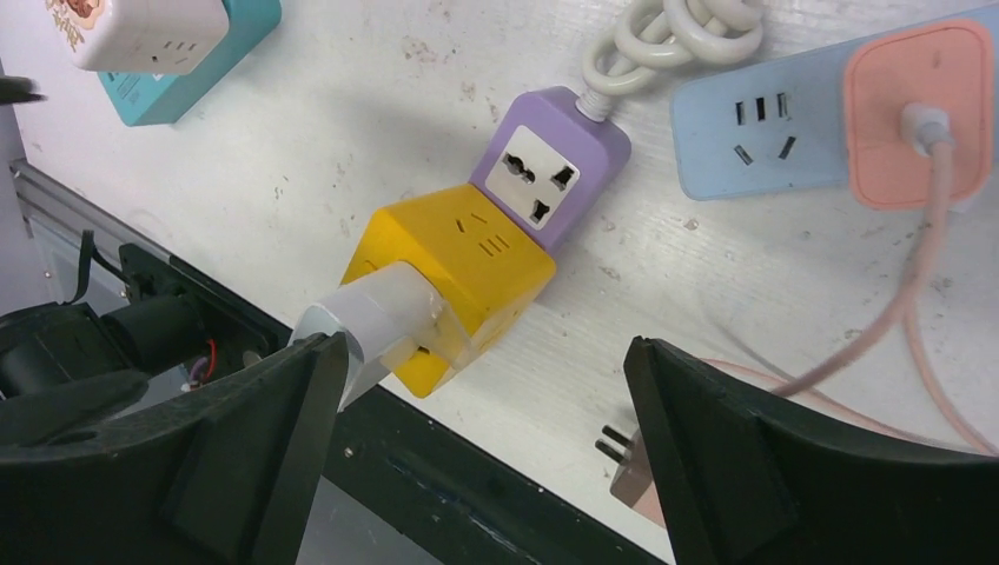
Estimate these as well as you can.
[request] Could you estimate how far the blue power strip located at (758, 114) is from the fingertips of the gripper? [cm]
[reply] 12.0 centimetres, roughly.
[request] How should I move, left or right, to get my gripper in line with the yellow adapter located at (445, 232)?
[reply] Hmm, left.
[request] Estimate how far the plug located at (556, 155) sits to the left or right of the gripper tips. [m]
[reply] About 0.028 metres right.
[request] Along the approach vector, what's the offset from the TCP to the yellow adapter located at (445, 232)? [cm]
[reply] The yellow adapter located at (445, 232): 5.8 centimetres.
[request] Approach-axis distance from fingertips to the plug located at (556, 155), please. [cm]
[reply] 9.2 centimetres.
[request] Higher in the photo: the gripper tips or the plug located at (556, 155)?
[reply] The plug located at (556, 155) is higher in the photo.
